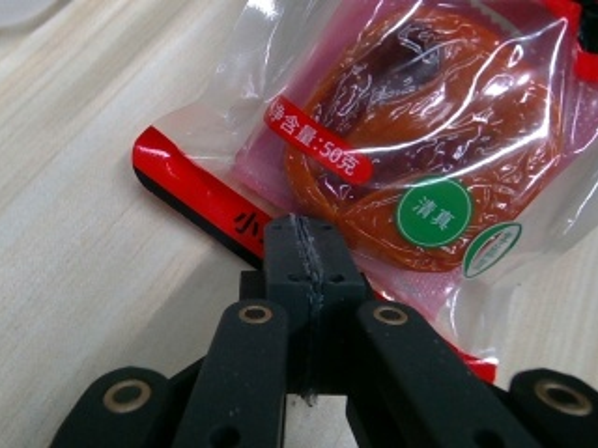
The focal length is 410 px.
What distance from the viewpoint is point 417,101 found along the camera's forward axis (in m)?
0.104

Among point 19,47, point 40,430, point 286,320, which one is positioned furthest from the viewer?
point 19,47

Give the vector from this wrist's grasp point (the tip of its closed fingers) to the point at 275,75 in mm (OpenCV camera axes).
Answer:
(-6, -49, 3)

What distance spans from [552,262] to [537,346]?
29 mm

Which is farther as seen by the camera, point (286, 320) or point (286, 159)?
point (286, 159)

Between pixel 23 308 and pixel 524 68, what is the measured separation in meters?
0.139

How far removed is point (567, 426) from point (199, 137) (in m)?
0.106

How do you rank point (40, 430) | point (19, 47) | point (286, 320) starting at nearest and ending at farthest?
point (286, 320) → point (40, 430) → point (19, 47)

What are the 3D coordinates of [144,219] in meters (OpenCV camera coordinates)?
(-0.043, -0.001, 0.109)

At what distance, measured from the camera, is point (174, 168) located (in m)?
0.105

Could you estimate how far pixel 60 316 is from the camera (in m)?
0.095

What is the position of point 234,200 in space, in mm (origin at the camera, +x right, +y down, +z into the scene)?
(-16, -6, 97)

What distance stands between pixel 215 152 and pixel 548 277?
11.5 centimetres

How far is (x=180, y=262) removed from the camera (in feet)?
0.354

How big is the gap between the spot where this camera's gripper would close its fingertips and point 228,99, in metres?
0.052

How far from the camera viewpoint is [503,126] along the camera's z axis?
0.347ft

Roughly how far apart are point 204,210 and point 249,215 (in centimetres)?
1.7

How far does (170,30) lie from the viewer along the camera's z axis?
5.13 inches

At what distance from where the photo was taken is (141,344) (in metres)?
0.099

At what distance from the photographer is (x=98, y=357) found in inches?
3.74

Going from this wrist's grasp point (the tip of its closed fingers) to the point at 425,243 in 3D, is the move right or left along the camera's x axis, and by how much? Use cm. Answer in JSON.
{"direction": "right", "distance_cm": 3.1}

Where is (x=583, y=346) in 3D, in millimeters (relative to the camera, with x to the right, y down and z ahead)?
(89, 38, 135)

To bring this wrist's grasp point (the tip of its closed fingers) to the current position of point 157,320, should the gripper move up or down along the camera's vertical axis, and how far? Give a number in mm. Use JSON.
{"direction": "down", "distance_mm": 18}

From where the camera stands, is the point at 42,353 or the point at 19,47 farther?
the point at 19,47

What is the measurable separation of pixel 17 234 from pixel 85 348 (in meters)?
0.035

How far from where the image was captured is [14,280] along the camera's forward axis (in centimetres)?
9.5

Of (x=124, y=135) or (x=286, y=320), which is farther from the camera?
(x=124, y=135)
